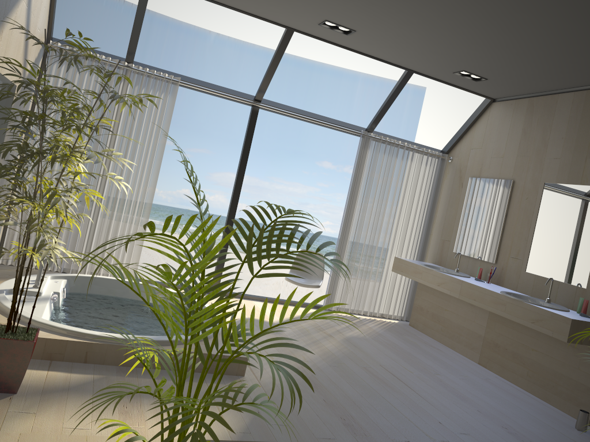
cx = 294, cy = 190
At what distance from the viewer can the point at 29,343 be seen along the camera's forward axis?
2.40 m

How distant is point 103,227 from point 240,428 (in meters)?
2.91

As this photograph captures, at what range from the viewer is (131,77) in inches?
193

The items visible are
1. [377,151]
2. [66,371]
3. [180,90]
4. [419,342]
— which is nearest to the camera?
[66,371]

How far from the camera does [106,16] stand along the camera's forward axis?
1407cm

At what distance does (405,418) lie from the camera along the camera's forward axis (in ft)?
10.5

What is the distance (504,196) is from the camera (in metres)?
5.24

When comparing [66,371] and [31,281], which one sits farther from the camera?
[31,281]

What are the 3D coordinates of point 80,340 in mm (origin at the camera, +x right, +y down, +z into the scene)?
(-1231, 864, 2925)

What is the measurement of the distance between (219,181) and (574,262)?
12.3 meters

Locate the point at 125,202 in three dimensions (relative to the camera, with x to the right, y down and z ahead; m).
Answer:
(-1.64, 0.12, 4.95)

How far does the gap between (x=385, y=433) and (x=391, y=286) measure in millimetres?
3244

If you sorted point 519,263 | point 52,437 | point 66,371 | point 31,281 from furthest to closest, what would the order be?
1. point 519,263
2. point 31,281
3. point 66,371
4. point 52,437

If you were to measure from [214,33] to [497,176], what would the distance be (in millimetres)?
11905

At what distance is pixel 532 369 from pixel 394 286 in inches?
75.2

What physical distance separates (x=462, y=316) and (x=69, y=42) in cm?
446

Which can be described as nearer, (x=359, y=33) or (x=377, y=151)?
(x=359, y=33)

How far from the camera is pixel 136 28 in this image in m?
4.69

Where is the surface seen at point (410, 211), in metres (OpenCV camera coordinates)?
(1.37, 0.25, 6.04)

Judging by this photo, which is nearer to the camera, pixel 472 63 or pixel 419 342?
pixel 472 63

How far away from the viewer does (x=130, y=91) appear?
4.90 meters

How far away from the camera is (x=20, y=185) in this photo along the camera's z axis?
2.42 metres

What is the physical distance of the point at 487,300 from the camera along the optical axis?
4470 mm
